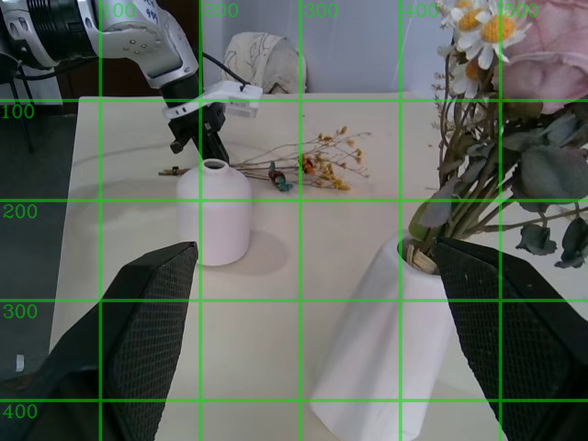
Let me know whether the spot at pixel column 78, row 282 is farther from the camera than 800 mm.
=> No.
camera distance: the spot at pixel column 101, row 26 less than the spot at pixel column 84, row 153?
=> Yes.
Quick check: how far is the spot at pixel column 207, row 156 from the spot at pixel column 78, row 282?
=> 205 mm.
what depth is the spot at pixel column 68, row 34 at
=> 324 mm.
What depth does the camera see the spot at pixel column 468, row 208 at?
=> 168 mm.
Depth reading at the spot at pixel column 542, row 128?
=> 139 mm.
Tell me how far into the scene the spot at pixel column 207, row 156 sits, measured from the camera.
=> 448 mm.
